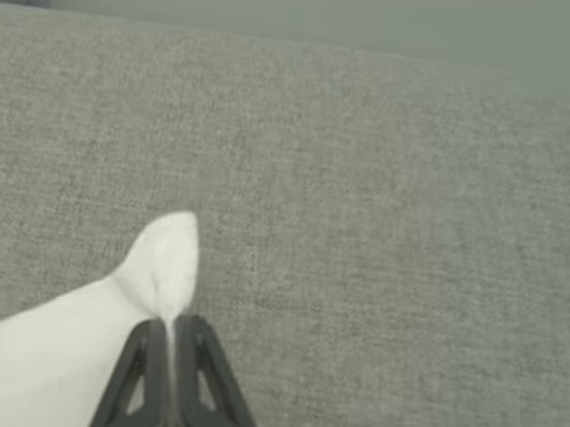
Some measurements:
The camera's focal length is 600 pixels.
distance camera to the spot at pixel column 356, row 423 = 5.4 in.
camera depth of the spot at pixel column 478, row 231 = 7.1 in.
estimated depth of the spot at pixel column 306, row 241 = 6.5 in.
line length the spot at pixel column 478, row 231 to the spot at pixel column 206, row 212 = 3.0 in.
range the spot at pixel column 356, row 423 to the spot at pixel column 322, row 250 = 1.8 in.
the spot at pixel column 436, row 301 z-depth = 6.4 in.
